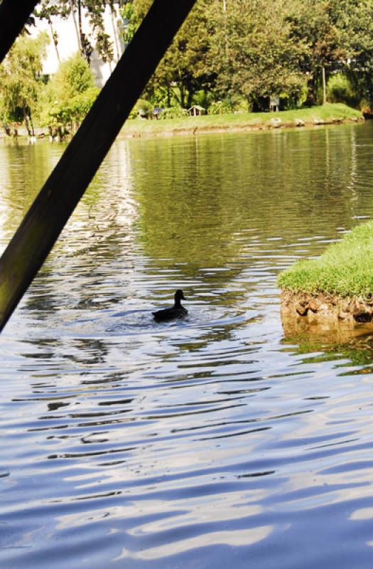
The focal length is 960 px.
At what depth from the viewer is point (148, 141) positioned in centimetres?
7250

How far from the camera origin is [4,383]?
364 inches

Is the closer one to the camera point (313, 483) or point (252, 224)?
point (313, 483)

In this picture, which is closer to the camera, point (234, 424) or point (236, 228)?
point (234, 424)

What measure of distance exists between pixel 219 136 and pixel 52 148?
1270cm

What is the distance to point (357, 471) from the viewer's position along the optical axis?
589cm

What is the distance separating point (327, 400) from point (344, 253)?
539 cm

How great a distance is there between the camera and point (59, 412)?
8023 millimetres

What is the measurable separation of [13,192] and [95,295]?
71.1 feet

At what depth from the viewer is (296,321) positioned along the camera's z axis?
1166 centimetres

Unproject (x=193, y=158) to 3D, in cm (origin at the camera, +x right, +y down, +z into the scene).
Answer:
(36, -630, 4797)

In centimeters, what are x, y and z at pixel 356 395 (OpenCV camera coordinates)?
(139, 91, 784)

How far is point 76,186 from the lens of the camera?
3.86 m

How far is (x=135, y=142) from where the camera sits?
73000 millimetres

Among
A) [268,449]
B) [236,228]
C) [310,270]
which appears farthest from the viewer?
[236,228]

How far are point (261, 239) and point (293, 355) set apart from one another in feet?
33.9

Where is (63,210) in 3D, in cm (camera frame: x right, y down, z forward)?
(-50, -30, 386)

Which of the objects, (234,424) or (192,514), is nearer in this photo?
(192,514)

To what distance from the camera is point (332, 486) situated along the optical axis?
5672mm

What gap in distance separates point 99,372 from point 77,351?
47.9 inches

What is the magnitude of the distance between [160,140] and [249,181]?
134 ft

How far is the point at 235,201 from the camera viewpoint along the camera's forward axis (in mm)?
28234

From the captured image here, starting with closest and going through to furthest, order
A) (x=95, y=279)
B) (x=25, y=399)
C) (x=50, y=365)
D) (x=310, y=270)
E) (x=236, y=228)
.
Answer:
(x=25, y=399) → (x=50, y=365) → (x=310, y=270) → (x=95, y=279) → (x=236, y=228)
